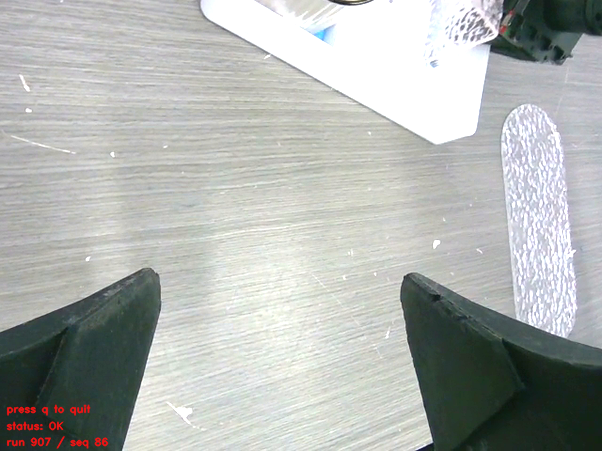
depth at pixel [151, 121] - 289 millimetres.
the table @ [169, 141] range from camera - 294 millimetres.
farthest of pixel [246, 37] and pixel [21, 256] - Pixel [246, 37].
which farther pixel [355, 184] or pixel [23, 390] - Pixel [355, 184].
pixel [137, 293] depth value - 123 millimetres.
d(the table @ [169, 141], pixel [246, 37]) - 106 millimetres.
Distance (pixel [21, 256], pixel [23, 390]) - 217 millimetres.
